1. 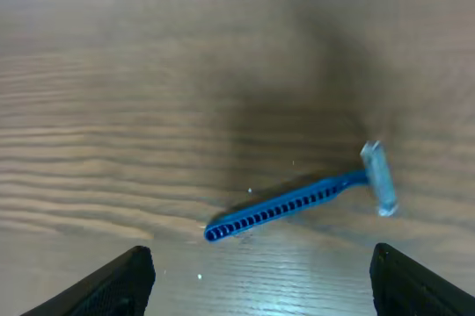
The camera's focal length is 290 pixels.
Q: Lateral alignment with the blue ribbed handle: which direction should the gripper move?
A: right
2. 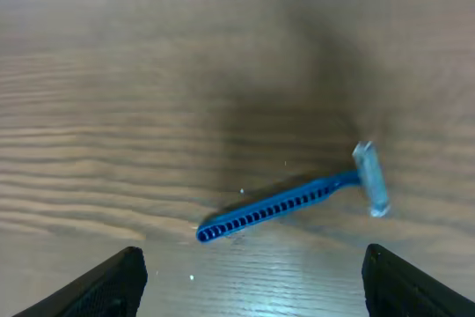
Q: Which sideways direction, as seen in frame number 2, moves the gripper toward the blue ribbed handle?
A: right
